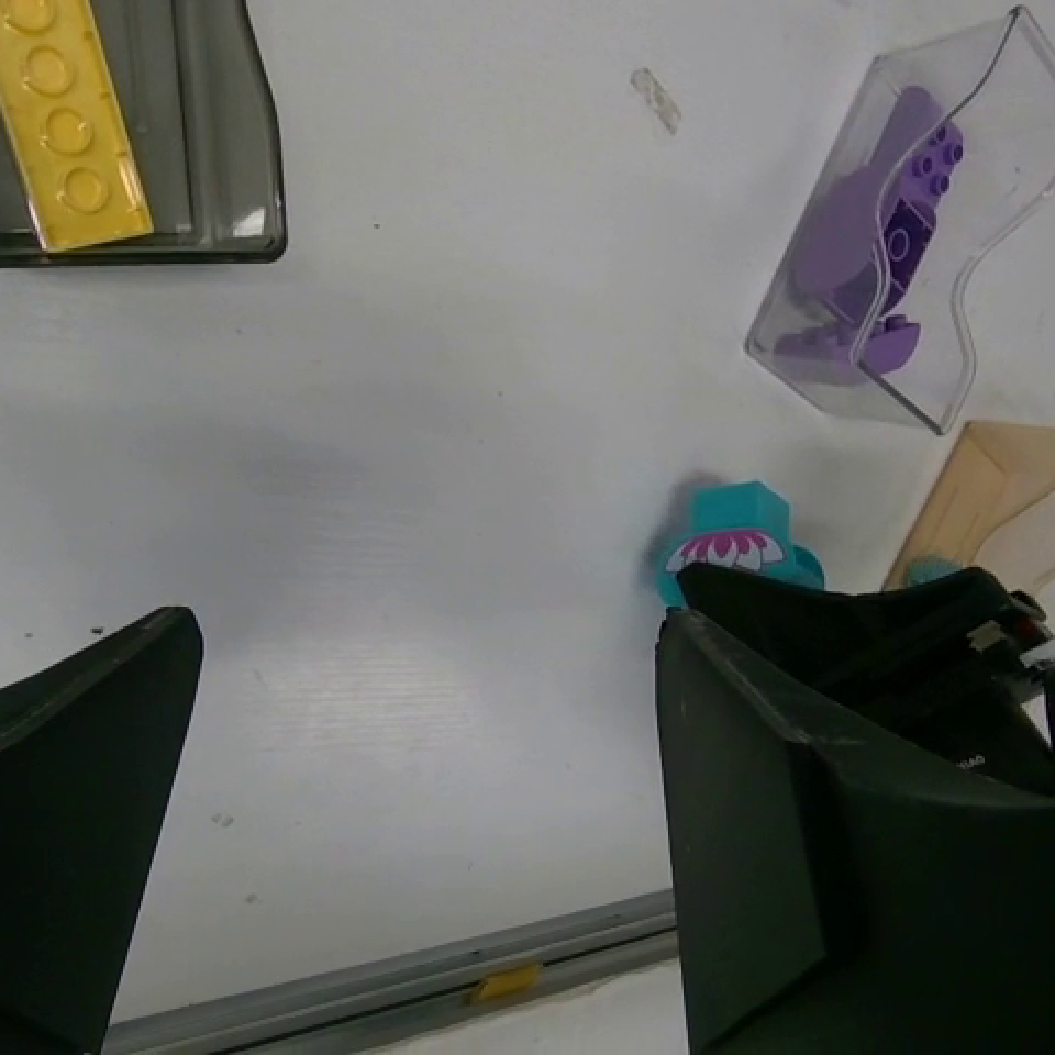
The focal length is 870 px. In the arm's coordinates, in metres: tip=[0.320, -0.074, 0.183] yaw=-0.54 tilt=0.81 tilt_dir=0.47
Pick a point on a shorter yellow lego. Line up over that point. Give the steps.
Shorter yellow lego: at (42, 49)
Where the gripper would land: (179, 486)
Offset right in the picture ~ -0.035 m
Offset up in the picture ~ 0.126 m
Picture right, in the arm's axes = (cos(yaw), sin(yaw)) = (cos(-0.54), sin(-0.54)) = (0.858, -0.514)
Picture up, in the arm's axes = (-sin(yaw), cos(yaw)) = (0.514, 0.858)
Move = offset right * picture right + offset up * picture up = -0.035 * (0.858, -0.514) + 0.126 * (0.514, 0.858) = (0.035, 0.126) m
New position = tip + move = (0.320, -0.074) + (0.035, 0.126) = (0.355, 0.052) m
Length of the move = sqrt(0.035**2 + 0.126**2) = 0.131 m
Already lined up (within 0.02 m)? 0.131 >= 0.02, so no
